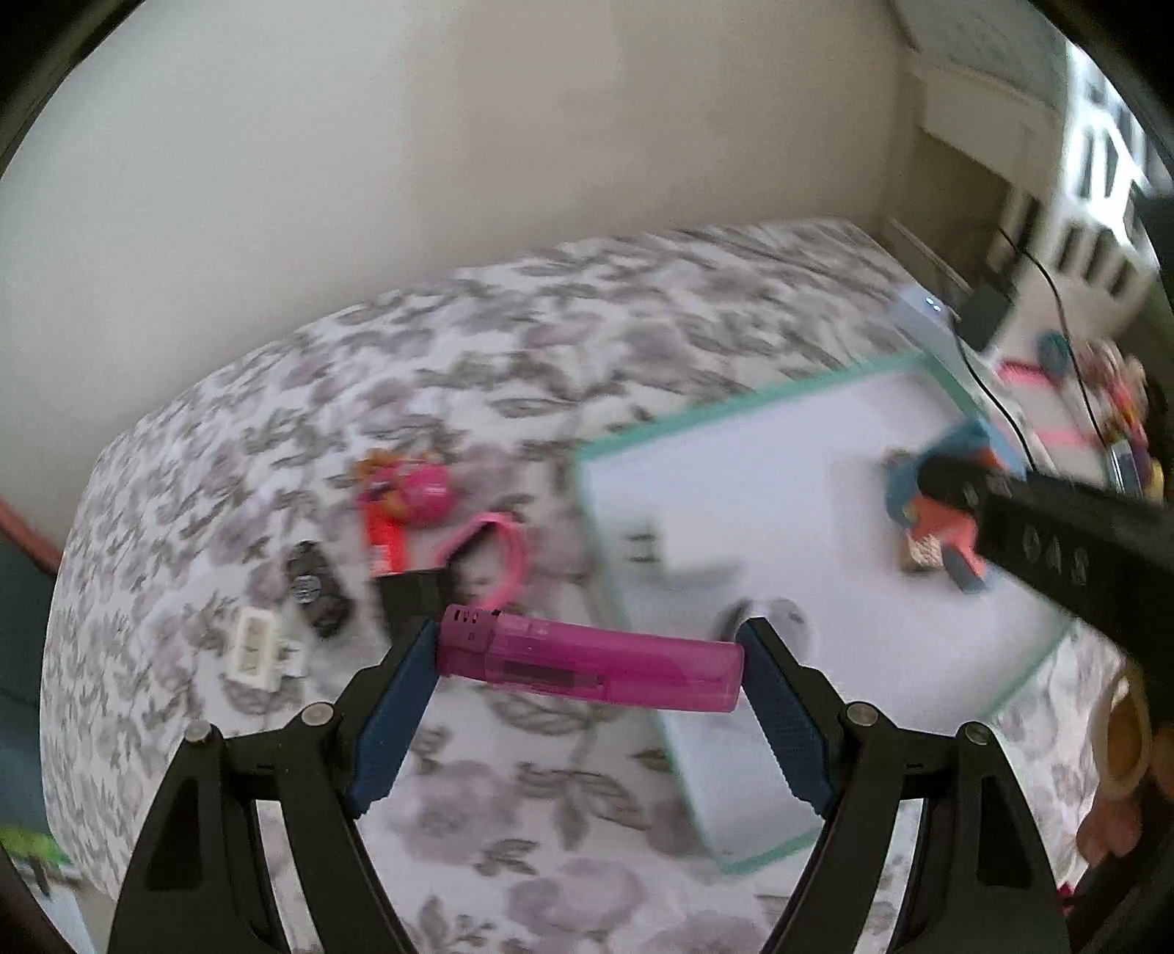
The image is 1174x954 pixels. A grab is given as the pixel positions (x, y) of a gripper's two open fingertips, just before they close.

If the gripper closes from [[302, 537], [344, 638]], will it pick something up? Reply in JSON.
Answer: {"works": true}

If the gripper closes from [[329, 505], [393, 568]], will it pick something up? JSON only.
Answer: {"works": false, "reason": "misses"}

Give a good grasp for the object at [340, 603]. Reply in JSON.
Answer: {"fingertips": [[294, 606], [346, 561]]}

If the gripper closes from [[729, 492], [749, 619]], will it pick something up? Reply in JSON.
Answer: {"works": false, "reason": "slips"}

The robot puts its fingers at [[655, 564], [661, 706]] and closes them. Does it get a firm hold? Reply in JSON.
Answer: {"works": false, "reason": "finger_hits_object"}

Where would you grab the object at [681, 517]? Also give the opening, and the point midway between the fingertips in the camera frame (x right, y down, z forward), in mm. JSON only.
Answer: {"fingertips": [[677, 501], [702, 610]], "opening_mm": 63, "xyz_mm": [55, 25, 230]}

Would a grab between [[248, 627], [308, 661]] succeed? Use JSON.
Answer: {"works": true}

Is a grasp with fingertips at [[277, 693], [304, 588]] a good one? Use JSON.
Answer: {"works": false, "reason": "blocked"}

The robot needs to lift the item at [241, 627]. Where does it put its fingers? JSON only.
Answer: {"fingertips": [[255, 704], [284, 603]]}

